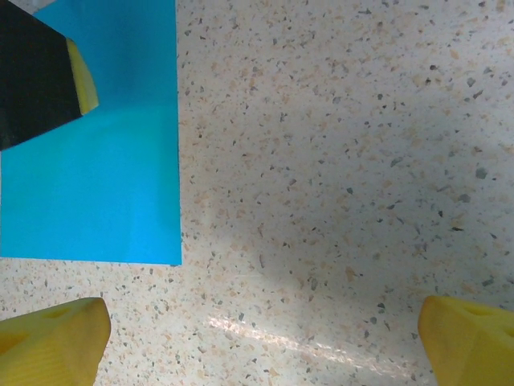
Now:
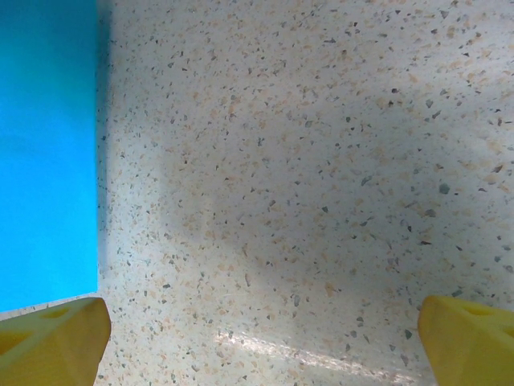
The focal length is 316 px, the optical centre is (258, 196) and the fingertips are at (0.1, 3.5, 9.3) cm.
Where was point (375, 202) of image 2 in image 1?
[405, 184]
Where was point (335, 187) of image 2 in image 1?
[362, 168]
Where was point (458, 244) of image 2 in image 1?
[492, 231]
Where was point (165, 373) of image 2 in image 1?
[170, 353]
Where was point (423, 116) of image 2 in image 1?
[463, 95]
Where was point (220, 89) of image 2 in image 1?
[241, 60]
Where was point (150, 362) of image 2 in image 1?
[154, 341]
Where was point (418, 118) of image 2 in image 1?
[457, 98]
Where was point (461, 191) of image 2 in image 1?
[499, 176]
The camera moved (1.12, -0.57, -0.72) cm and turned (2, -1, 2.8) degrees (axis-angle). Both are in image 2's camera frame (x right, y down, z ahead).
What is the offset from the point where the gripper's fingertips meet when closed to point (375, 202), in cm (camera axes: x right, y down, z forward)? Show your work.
Same point in image 1: (405, 184)
Lens distortion: small
Corrected for the turn = (405, 184) rotated by (-2, 1, -2.8) degrees = (411, 188)
Shift in x = 411 − 375 = 36 px
Pixels from centre = 411 − 258 = 153 px
Depth = (focal length × move right − pixels from centre × move ahead) ÷ shift = (316 × 1.12 − 153 × (-0.72)) ÷ 36 = (353.92 − (-110.16)) ÷ 36 = 464.08 ÷ 36 = 12.9 cm
Right of the camera = (x − centre x) × depth ÷ focal length = (375 − 258) × 12.9 ÷ 316 = 4.8 cm
Down from the camera = (y − centre y) × depth ÷ focal length = (202 − 196) × 12.9 ÷ 316 = 0.2 cm
From the fingertips = (right, down, depth) − fingertips = (4.8, 0.2, 12.9) − (0.1, 3.5, 9.3) = (4.7, -3.3, 3.6) cm
Is that point where the fingertips would close? no
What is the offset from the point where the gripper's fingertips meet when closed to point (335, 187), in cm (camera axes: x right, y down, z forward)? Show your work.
Same point in image 1: (362, 168)
Lens distortion: small
Corrected for the turn = (362, 168) rotated by (-2, 1, -2.8) degrees = (367, 174)
Shift in x = 367 − 335 = 32 px
Pixels from centre = 367 − 258 = 109 px
Depth = (focal length × move right − pixels from centre × move ahead) ÷ shift = (316 × 1.12 − 109 × (-0.72)) ÷ 32 = (353.92 − (-78.48)) ÷ 32 = 432.4 ÷ 32 = 13.5 cm
Right of the camera = (x − centre x) × depth ÷ focal length = (335 − 258) × 13.5 ÷ 316 = 3.3 cm
Down from the camera = (y − centre y) × depth ÷ focal length = (187 − 196) × 13.5 ÷ 316 = -0.4 cm
From the fingertips = (right, down, depth) − fingertips = (3.3, -0.4, 13.5) − (0.1, 3.5, 9.3) = (3.2, -3.9, 4.2) cm
Is that point where the fingertips would close? no
